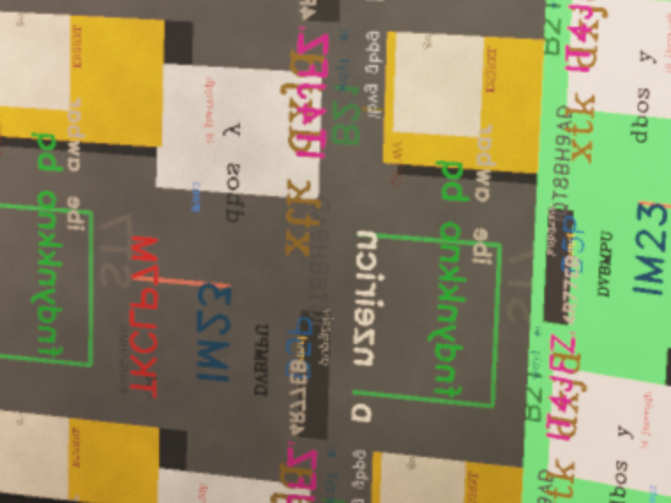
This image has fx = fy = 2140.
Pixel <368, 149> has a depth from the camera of 638 millimeters.
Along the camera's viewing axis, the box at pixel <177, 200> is 657 millimeters out.
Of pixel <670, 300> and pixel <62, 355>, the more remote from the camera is pixel <62, 355>.
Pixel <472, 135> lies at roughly 630 millimeters from the camera.
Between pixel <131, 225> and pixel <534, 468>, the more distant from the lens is pixel <131, 225>.
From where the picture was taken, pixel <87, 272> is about 670 millimeters away.
